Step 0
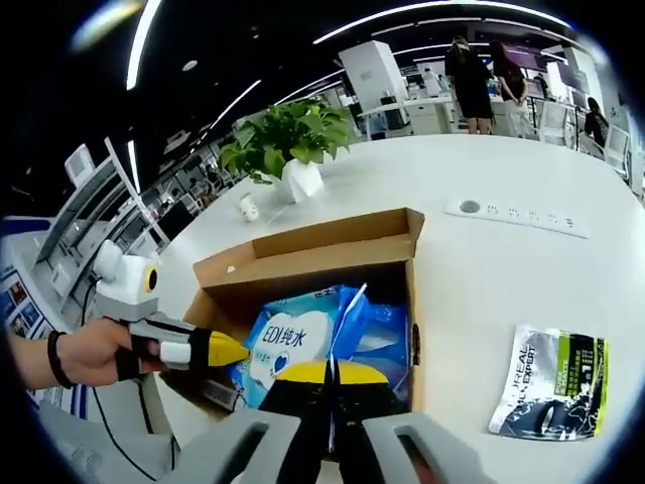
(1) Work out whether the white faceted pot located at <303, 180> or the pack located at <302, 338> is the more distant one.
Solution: the white faceted pot
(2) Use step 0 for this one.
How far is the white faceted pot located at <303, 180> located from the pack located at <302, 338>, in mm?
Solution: 513mm
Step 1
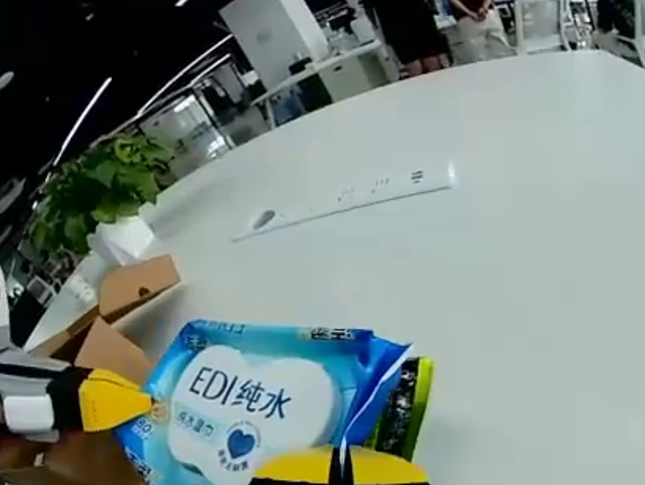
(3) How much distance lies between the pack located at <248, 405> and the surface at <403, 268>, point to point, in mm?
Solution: 158mm
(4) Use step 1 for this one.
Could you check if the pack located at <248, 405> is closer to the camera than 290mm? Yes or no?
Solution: yes
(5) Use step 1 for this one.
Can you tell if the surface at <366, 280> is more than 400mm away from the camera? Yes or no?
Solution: no
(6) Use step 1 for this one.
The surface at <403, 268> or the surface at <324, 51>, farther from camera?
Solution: the surface at <324, 51>
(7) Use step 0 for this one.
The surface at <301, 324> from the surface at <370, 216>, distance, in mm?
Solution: 213mm
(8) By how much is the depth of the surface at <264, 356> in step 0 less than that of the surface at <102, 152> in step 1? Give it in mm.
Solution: 424mm
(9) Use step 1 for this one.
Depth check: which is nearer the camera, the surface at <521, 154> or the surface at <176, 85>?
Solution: the surface at <521, 154>
